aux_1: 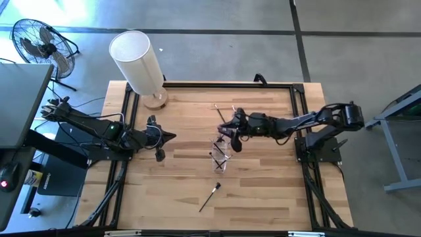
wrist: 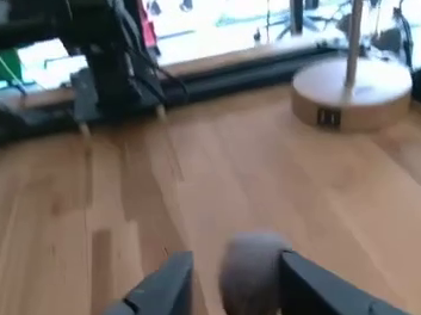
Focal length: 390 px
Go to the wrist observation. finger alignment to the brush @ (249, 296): right: 2 millimetres, down: 9 millimetres
